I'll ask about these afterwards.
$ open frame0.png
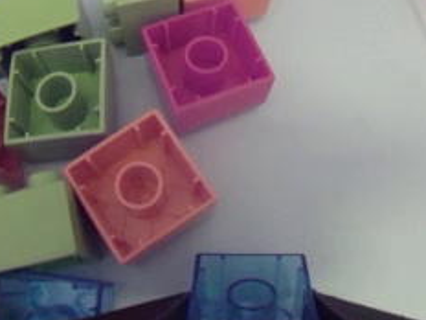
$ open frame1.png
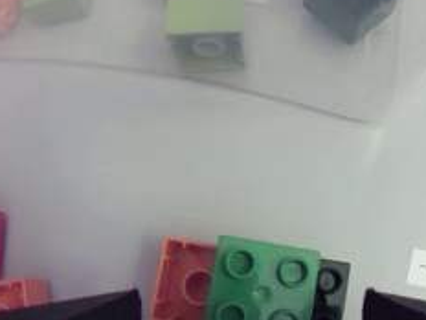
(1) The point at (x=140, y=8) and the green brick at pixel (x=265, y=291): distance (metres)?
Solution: 0.096 m.
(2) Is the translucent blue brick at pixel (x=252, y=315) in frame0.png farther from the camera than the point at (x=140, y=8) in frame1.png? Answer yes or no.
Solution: No.
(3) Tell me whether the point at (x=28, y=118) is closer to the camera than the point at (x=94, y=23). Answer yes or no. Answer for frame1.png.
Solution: No.
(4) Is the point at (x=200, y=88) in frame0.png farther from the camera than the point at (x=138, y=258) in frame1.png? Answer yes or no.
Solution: No.
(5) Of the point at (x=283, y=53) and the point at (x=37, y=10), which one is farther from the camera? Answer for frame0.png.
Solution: The point at (x=283, y=53).
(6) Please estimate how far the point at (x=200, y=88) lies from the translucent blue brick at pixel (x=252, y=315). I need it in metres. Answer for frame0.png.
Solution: 0.068 m.
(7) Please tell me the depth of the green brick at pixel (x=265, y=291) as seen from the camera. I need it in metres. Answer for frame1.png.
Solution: 0.118 m.
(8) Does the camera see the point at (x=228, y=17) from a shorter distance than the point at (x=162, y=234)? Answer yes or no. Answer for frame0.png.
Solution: No.
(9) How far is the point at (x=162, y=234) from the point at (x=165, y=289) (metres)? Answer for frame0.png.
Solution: 0.028 m.
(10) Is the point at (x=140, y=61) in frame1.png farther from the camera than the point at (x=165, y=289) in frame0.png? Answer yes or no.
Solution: Yes.
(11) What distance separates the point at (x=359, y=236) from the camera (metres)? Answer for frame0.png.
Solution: 0.132 m.
